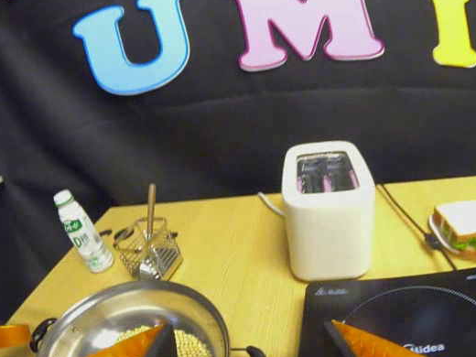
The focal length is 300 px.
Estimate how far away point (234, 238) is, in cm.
62.1
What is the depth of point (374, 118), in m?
0.716
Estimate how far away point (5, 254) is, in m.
0.899
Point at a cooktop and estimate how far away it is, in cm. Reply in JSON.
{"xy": [418, 330], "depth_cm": 26.2}
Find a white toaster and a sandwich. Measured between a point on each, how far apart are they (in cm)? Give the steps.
White toaster: pixel (329, 210), depth ≈ 37.6 cm
Sandwich: pixel (470, 225), depth ≈ 39.5 cm
Offset in the image plane ≈ 27.5 cm
Depth offset = 39.5 − 37.6 = 1.9 cm
Distance = √(offset in the image plane² + depth offset²) = √(27.5² + 1.9²) = 27.6 cm
